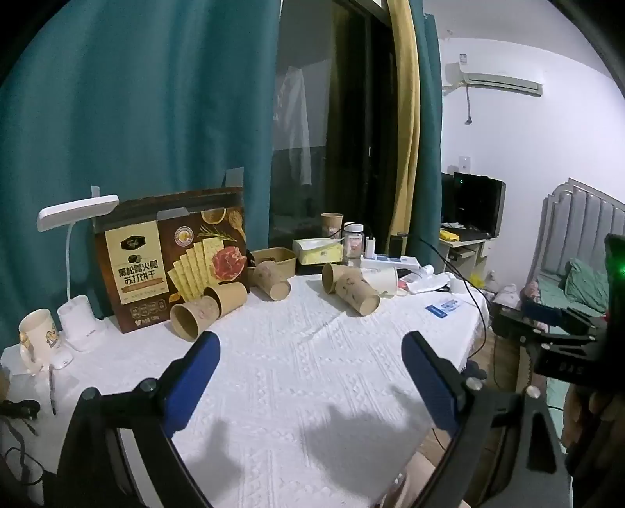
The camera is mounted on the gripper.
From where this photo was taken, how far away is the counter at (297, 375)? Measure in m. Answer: around 0.347 m
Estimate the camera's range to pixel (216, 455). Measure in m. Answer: around 0.204 m
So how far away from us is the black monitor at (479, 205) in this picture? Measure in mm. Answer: around 1525 mm
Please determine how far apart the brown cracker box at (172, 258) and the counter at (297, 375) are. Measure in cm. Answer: around 33.0 cm
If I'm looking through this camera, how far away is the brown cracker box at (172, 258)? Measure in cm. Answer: around 43.3 cm
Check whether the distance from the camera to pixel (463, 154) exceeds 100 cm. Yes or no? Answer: yes
